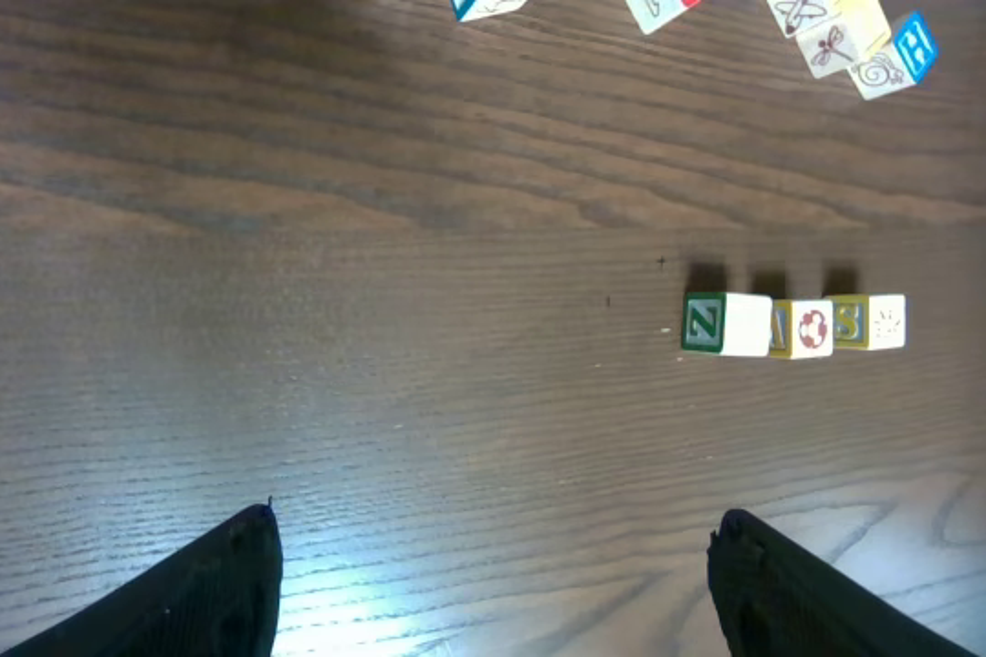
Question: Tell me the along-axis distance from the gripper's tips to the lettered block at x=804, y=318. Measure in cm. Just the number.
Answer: 20.5

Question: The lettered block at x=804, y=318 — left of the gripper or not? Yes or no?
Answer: no

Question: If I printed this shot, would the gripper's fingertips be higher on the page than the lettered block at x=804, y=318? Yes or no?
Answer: no

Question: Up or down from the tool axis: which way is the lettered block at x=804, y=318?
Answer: down

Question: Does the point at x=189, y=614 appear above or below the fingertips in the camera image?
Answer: below

